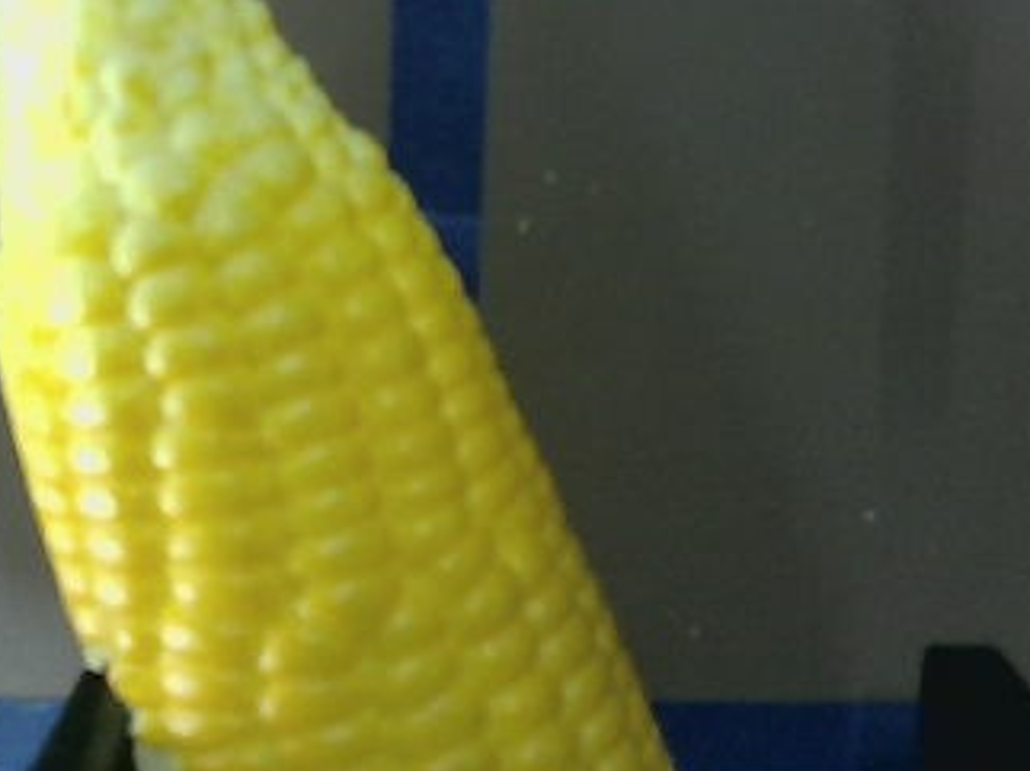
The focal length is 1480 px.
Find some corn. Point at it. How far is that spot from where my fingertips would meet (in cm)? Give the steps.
Where the fingertips would meet: pixel (536, 707), depth ≈ 16.0 cm
Corn: pixel (324, 577), depth ≈ 12.6 cm
Forward = object depth - fingertip depth = 12.6 - 16.0 = -3.4 cm
Right of the fingertips ≈ -2.1 cm
Down from the fingertips ≈ -2.3 cm
Straight-line distance = sqrt(forward^2 + right^2 + down^2) = sqrt((-3.4)^2 + (-2.1)^2 + (-2.3)^2) = 4.6 cm
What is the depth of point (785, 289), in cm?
16.3
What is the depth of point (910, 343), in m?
0.164
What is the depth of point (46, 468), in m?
0.129
